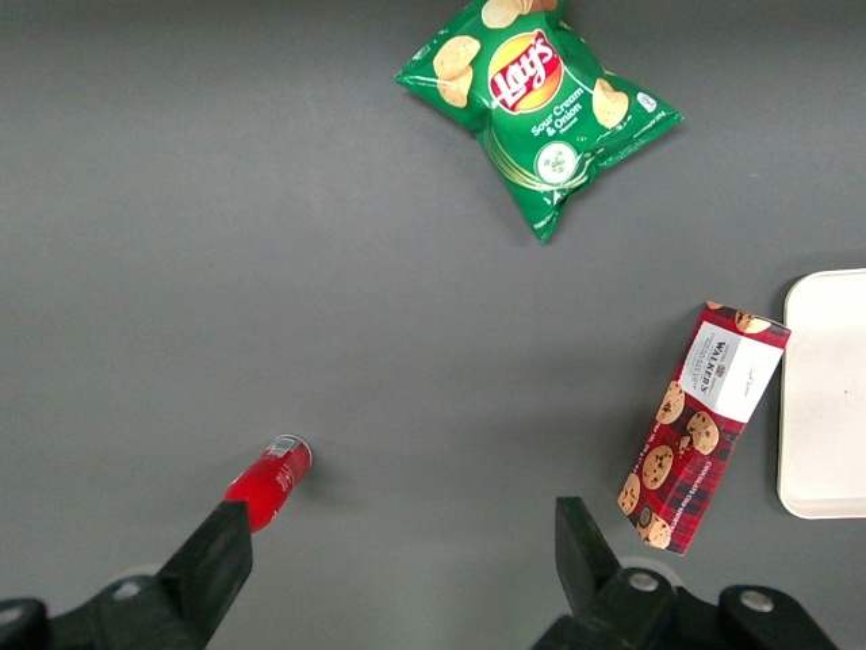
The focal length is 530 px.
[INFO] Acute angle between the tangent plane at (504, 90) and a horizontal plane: 7°
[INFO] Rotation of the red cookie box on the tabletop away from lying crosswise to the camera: 71°
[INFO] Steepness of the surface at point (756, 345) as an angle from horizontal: 5°
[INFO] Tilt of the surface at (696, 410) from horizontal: 84°
